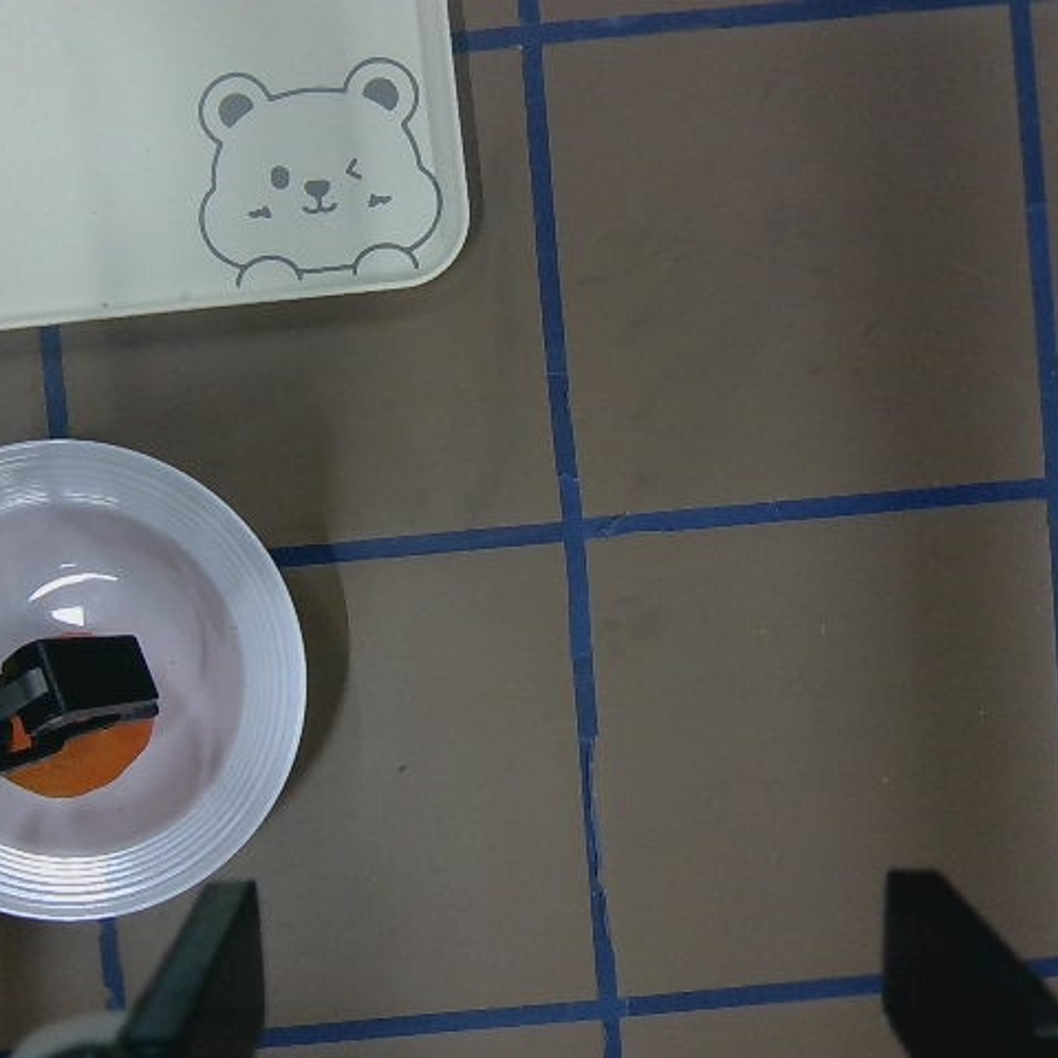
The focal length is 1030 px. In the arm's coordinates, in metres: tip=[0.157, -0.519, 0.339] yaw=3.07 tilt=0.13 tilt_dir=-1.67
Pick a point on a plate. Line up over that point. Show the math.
Plate: pixel (40, 538)
Where the gripper would land: (515, 663)
Gap right in the image: about -0.221 m
Gap up in the image: about 0.064 m
Image right, in the arm's axes = (cos(yaw), sin(yaw)) = (cos(3.07), sin(3.07)) = (-0.997, 0.072)
Image up, in the arm's axes = (-sin(yaw), cos(yaw)) = (-0.072, -0.997)
Move = gap right * image right + gap up * image up = -0.221 * (-0.997, 0.072) + 0.064 * (-0.072, -0.997) = (0.216, -0.080) m
Goal = tip + move = (0.157, -0.519) + (0.216, -0.080) = (0.373, -0.599) m
Distance to move = sqrt(0.216^2 + (-0.080)^2) = 0.230 m
Lined up before the move (within 0.02 m)? 0.230 >= 0.02, so no
